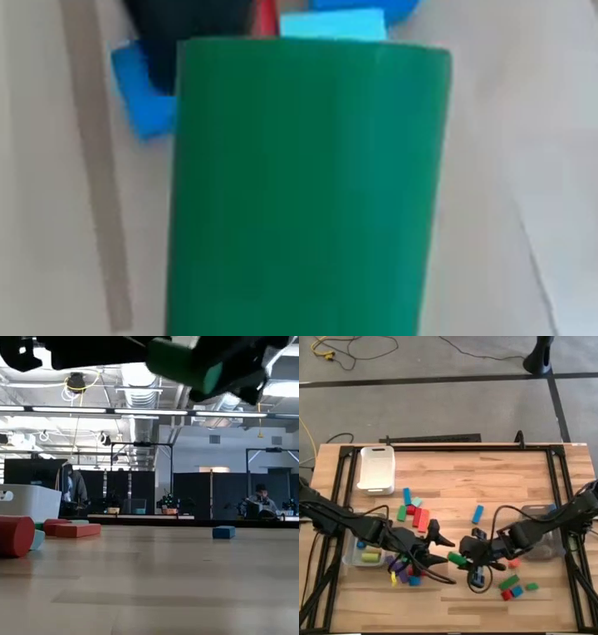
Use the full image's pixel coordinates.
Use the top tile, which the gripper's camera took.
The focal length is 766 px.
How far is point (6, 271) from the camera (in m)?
0.30
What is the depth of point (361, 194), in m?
0.08
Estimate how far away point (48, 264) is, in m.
0.29
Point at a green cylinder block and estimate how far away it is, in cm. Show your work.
Location: (293, 299)
Edge pixels: (168, 308), (416, 329)
Apparent size = √((416 - 168)² + (329 - 308)²) = 249 px
Real size ≈ 2.9 cm
Distance from the camera = focal length · real size / apparent size = 766 · 2.9 / 249 = 8.9 cm
